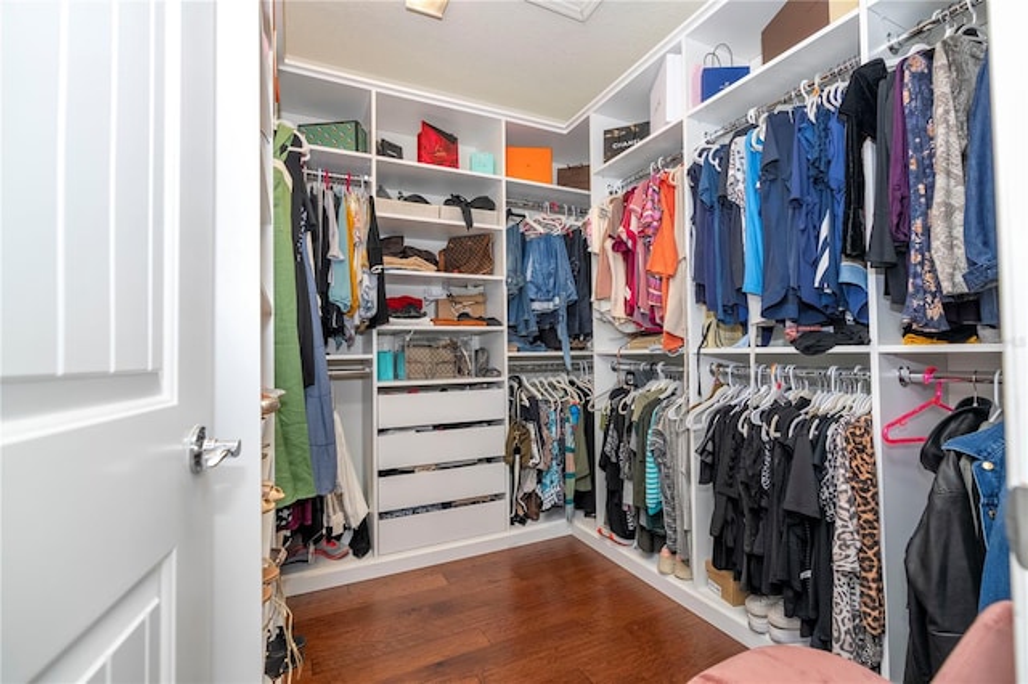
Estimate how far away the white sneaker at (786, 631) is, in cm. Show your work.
Opposite edges: (769, 637), (809, 637)
Real size parallel to the image plane: about 14.0 cm
Size in pixels = 809 - 769 = 40 px
Focal length: about 440 px
Depth = focal length * real size / size in pixels = 440 * 14.0 / 40 = 154.0 cm
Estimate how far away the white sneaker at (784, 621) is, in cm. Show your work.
Opposite edges: (775, 603), (798, 630)
Real size parallel to the image plane: about 12.6 cm
Size in pixels = sqrt((798 - 775)^2 + (630 - 603)^2) = 35 px
Depth = focal length * real size / size in pixels = 440 * 12.6 / 35 = 158.4 cm
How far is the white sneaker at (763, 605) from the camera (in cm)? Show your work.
Opposite edges: (744, 600), (782, 601)
Real size parallel to the image plane: about 13.9 cm
Size in pixels = sqrt((782 - 744)^2 + (601 - 600)^2) = 38 px
Depth = focal length * real size / size in pixels = 440 * 13.9 / 38 = 160.9 cm
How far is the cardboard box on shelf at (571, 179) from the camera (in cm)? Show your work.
Opposite edges: (556, 177), (590, 177)
Real size parallel to the image plane: about 22.4 cm
Size in pixels = 590 - 556 = 34 px
Depth = focal length * real size / size in pixels = 440 * 22.4 / 34 = 289.9 cm
